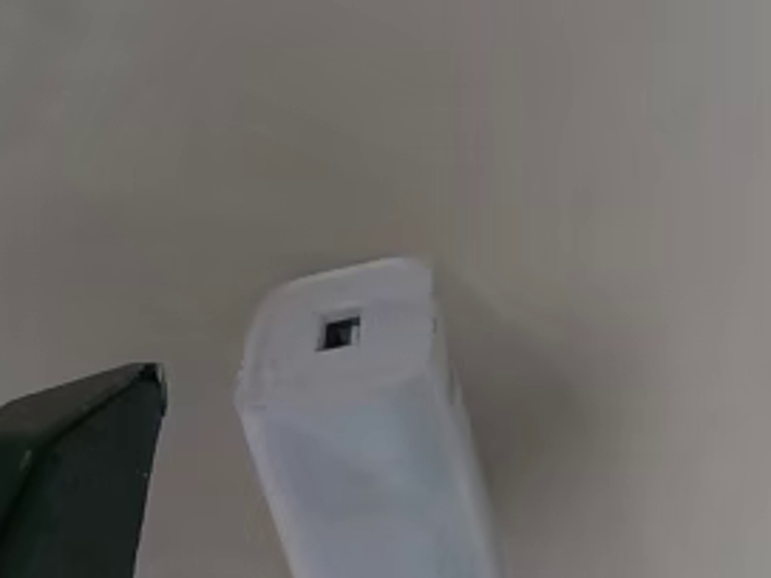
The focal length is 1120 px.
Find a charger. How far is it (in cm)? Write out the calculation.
Position in the image: (367, 494)
Edges: (280, 530), (481, 481)
Apparent span = sqrt((481 - 280)^2 + (530 - 481)^2) = 207 px
Real span ≈ 2.3 cm
Distance = focal length * real span / apparent span = 1120 * 2.3 / 207 = 12.4 cm
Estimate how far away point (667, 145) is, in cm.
14.1
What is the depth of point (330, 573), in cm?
12.6
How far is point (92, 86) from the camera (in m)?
0.13
